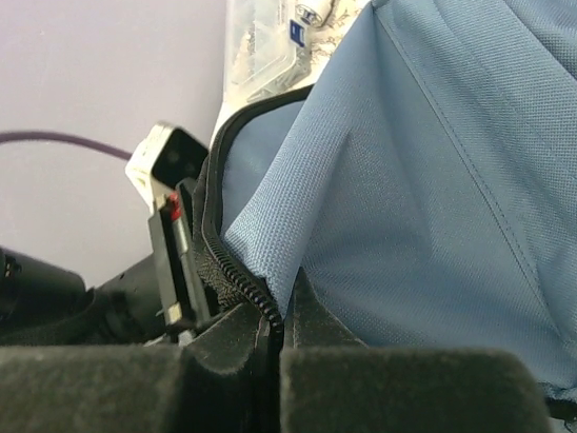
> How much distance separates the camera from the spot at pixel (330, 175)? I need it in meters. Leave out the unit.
0.148
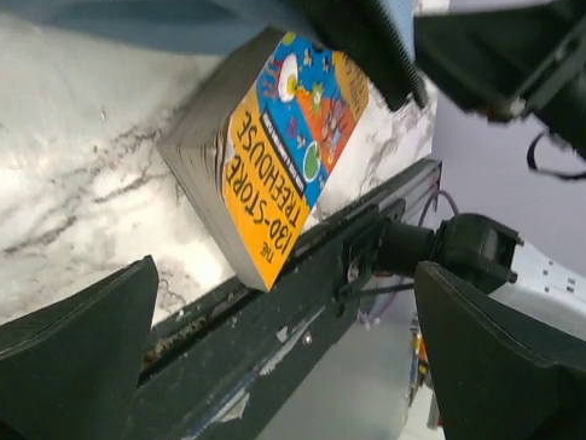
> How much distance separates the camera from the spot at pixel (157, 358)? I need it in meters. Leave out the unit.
0.266
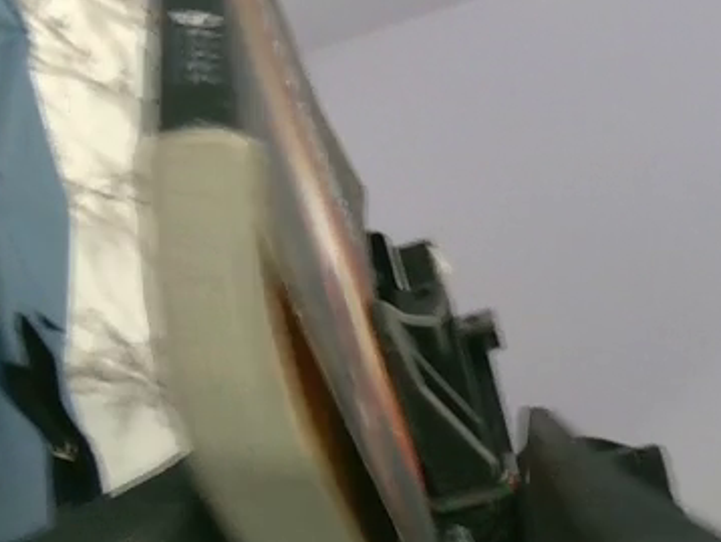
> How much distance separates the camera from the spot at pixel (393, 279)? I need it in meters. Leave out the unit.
0.353
